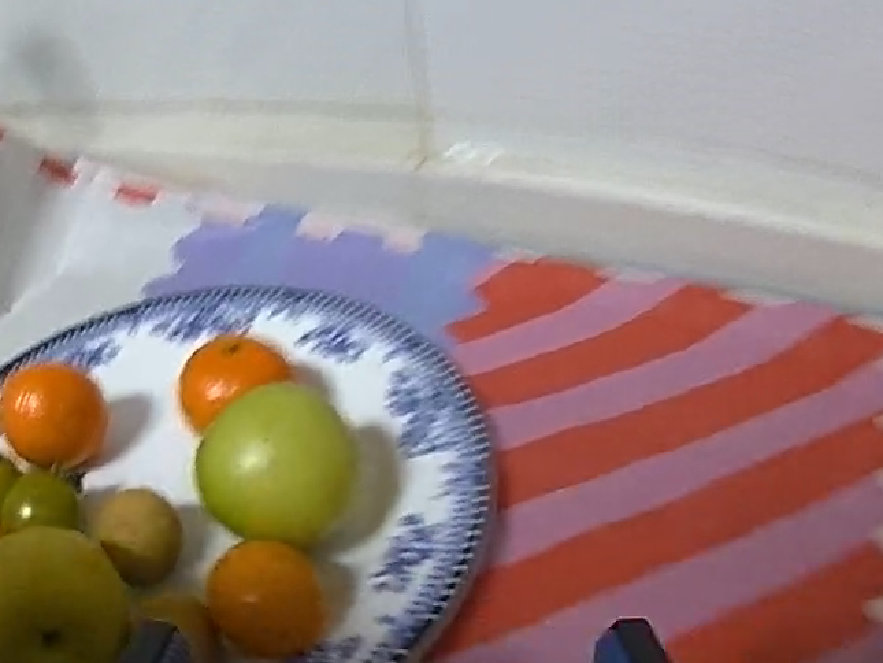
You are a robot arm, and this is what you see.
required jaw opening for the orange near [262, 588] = 1.2 in
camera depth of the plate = 9.3 in
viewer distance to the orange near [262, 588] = 8.3 in
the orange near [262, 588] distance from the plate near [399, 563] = 1.7 in
